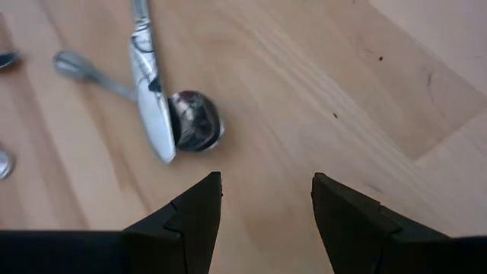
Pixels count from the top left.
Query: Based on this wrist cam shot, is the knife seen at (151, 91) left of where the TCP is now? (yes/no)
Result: yes
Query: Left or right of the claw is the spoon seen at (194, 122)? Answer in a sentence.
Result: Relative to my fingers, the spoon seen at (194, 122) is on my left.
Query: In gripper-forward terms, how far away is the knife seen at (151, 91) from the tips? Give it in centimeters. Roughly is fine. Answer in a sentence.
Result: For the fingertips to be even with the knife seen at (151, 91), the arm must advance 7cm.
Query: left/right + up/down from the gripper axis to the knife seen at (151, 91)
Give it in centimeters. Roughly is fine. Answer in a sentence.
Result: In gripper coordinates, pointing the fingers straight at the knife seen at (151, 91) calls for a shift of 7cm to the left and 3cm up.
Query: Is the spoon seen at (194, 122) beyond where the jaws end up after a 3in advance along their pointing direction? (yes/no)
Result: no
